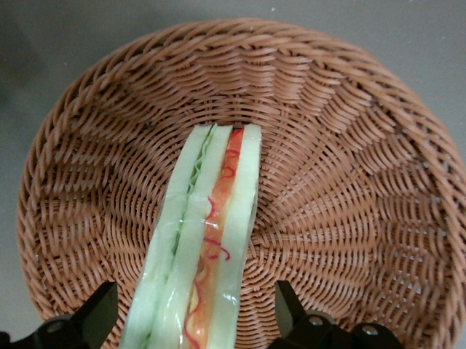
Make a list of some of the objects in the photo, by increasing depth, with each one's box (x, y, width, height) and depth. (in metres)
wrapped sandwich: [119, 125, 142, 224]; 0.127 m
brown wicker basket: [17, 19, 449, 329]; 0.202 m

